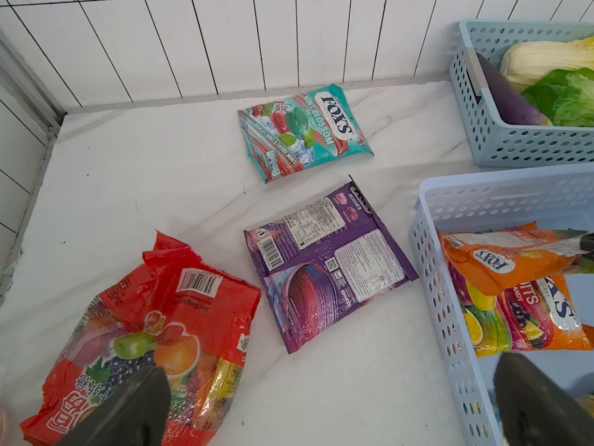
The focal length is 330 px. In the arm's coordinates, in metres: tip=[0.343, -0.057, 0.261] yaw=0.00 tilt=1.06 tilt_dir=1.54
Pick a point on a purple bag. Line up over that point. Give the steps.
Purple bag: at (327, 256)
Spot straight below the gripper: (300, 411)
Offset right in the image: about 0.026 m
Offset up in the image: about 0.132 m
Image right, in the arm's axes = (cos(yaw), sin(yaw)) = (cos(0.00), sin(0.00)) = (1.000, 0.000)
Image up, in the arm's axes = (-sin(yaw), cos(yaw)) = (0.000, 1.000)
Move = offset right * image right + offset up * image up = 0.026 * (1.000, 0.000) + 0.132 * (0.000, 1.000) = (0.026, 0.132) m
Target = tip + move = (0.343, -0.057) + (0.026, 0.132) = (0.369, 0.075) m
Distance to move = sqrt(0.026^2 + 0.132^2) = 0.135 m
Lined up already (within 0.02 m)? 0.135 >= 0.02, so no
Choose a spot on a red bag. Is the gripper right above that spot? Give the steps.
Red bag: at (172, 318)
Spot straight below the gripper: (300, 411)
Offset right in the image: about -0.115 m
Offset up in the image: about 0.064 m
Image right, in the arm's axes = (cos(yaw), sin(yaw)) = (cos(0.00), sin(0.00)) = (1.000, 0.000)
Image up, in the arm's axes = (-sin(yaw), cos(yaw)) = (0.000, 1.000)
Move = offset right * image right + offset up * image up = -0.115 * (1.000, 0.000) + 0.064 * (0.000, 1.000) = (-0.115, 0.064) m
Target = tip + move = (0.343, -0.057) + (-0.115, 0.064) = (0.228, 0.007) m
Distance to move = sqrt((-0.115)^2 + 0.064^2) = 0.132 m
Lined up (within 0.02 m)? 0.132 >= 0.02, so no
